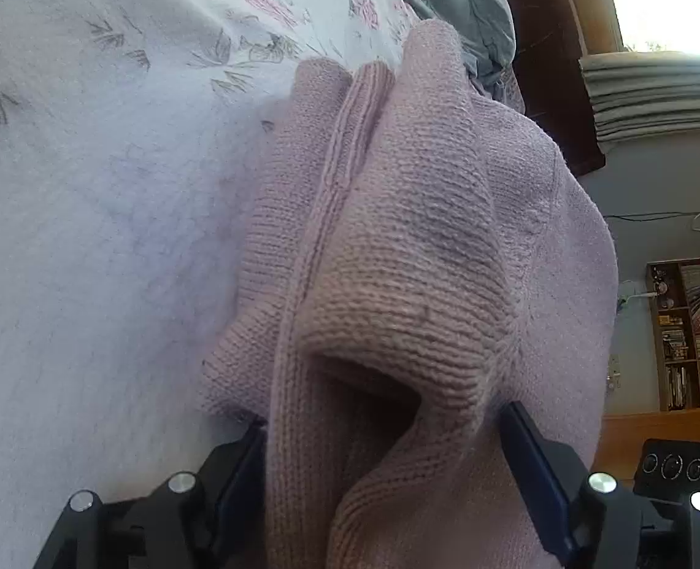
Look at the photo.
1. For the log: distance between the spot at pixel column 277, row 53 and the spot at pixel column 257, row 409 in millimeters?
176mm
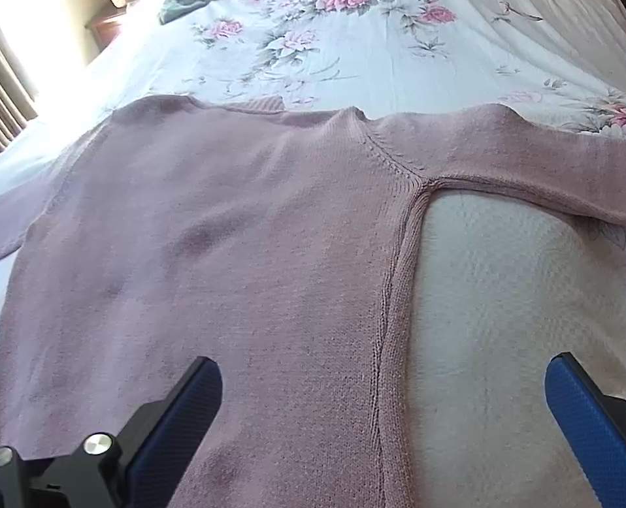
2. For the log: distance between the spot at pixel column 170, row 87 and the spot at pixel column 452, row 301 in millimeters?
735mm
